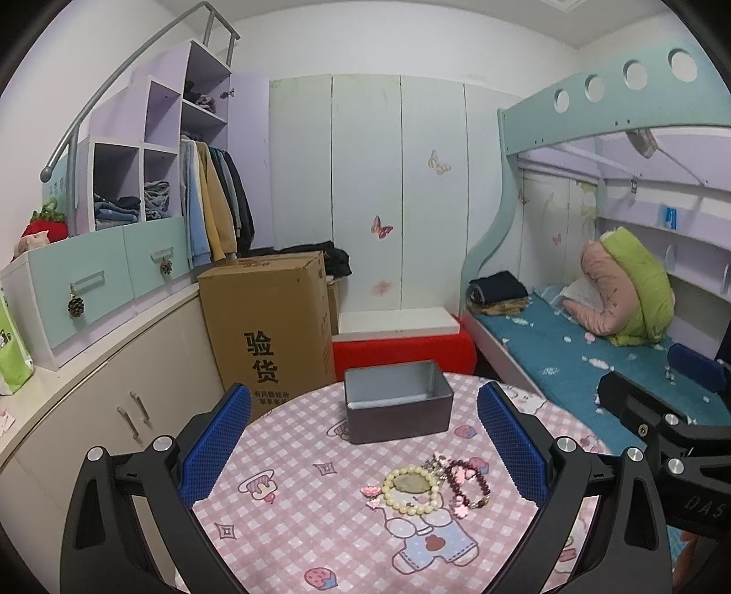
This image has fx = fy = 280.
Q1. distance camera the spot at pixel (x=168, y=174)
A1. 0.88 m.

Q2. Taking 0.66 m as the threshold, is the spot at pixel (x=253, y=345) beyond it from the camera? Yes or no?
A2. Yes.

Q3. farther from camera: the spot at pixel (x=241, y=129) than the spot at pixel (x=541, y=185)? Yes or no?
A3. No.

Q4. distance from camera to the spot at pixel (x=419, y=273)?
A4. 1.69 m.

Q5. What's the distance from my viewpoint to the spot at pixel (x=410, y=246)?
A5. 1.64 m.

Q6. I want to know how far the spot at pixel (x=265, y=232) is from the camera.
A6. 1.50 m.

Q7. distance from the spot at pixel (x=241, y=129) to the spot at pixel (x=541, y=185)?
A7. 1.89 m.

